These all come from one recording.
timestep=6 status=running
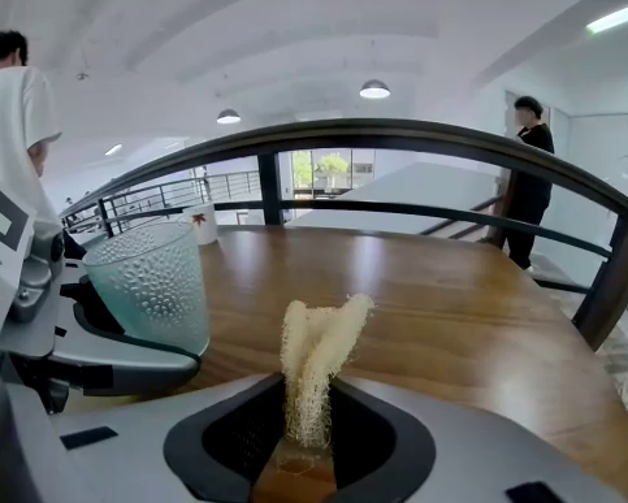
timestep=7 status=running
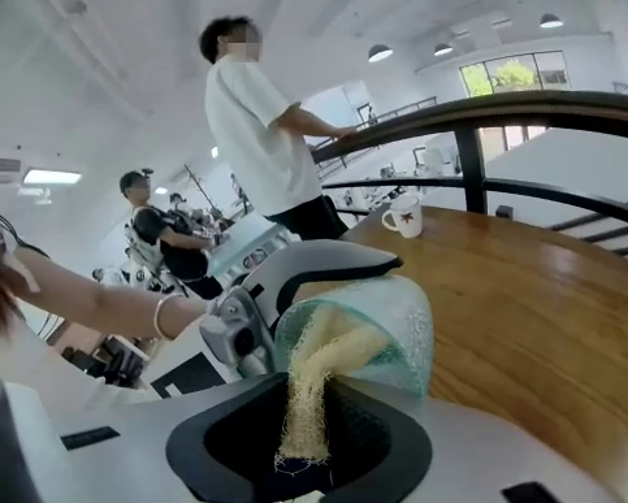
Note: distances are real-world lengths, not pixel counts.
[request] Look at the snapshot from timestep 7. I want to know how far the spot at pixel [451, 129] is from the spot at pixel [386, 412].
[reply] 0.648 m
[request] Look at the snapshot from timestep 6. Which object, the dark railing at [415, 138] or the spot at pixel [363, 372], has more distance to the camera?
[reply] the dark railing at [415, 138]
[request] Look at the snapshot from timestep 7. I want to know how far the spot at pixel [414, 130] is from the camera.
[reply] 0.531 m
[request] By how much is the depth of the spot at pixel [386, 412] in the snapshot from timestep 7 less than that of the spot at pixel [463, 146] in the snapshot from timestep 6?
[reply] 0.365 m
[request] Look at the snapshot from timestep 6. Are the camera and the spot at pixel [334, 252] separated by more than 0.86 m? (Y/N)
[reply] N
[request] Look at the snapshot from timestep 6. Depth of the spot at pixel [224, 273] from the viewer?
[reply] 0.317 m
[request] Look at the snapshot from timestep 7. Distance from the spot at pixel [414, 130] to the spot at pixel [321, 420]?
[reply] 0.713 m
